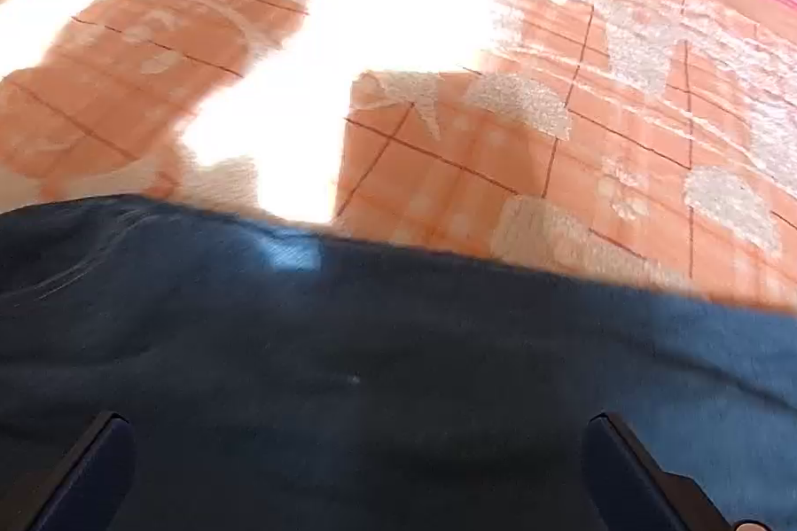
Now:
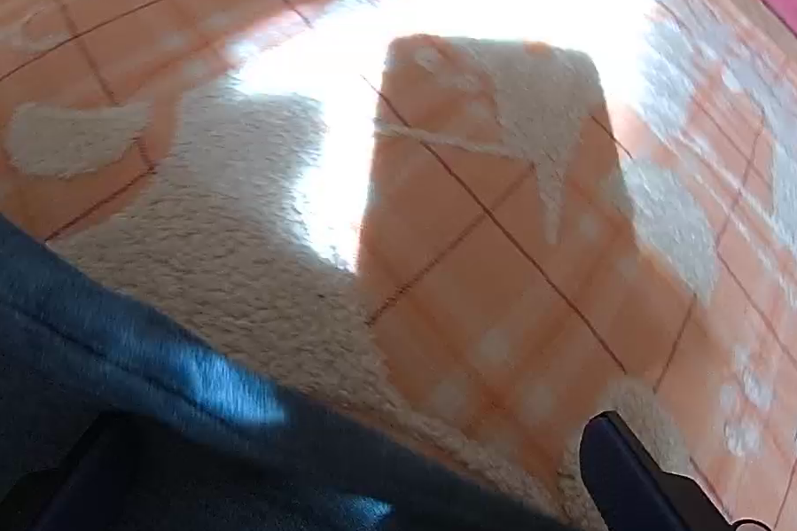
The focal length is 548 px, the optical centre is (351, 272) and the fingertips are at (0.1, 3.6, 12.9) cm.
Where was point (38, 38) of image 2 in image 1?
[61, 141]
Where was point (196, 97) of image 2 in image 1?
[186, 139]
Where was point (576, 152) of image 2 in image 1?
[439, 86]
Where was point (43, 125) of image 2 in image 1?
[92, 186]
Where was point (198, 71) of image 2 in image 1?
[180, 124]
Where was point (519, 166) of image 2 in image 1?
[403, 106]
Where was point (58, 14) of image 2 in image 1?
[68, 123]
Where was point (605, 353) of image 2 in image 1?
[496, 186]
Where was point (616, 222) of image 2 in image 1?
[480, 115]
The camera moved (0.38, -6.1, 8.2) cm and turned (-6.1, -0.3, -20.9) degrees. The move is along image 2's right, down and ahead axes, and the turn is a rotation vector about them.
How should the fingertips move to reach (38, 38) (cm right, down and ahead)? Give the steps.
Match in image 1: (61, 141)
Lens distortion: too large to triangulate
Estimated depth ≈ 17.3 cm
Right of the camera ≈ -12.2 cm
Down from the camera ≈ -9.1 cm
Offset = (right, down, depth) − fingertips = (-12.2, -9.1, 17.3) − (0.1, 3.6, 12.9) = (-12.3, -12.7, 4.4) cm
Between the fingers? no
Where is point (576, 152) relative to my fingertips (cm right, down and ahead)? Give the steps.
Match in image 1: (439, 86)
Lens distortion: large, but it mostly cancels out here
With the camera's turn undone = (439, 86) rotated by (6.1, 0.3, 20.9) degrees = (519, 66)
Parallax in y = 66 − 152 = -86 px
Pixels from centre = 66 − 272 = -206 px
Depth = (focal length × move down − pixels from centre × move ahead) ÷ parallax = (548 × (-6.1) − (-206) × 8.2) ÷ (-86) = (-3342.8 − (-1689.2)) ÷ (-86) = -1653.6 ÷ (-86) = 19.2 cm
Right of the camera ≈ 8.5 cm
Down from the camera ≈ -4.5 cm
Offset = (right, down, depth) − fingertips = (8.5, -4.5, 19.2) − (0.1, 3.6, 12.9) = (8.4, -8.1, 6.3) cm
Between the fingers? no
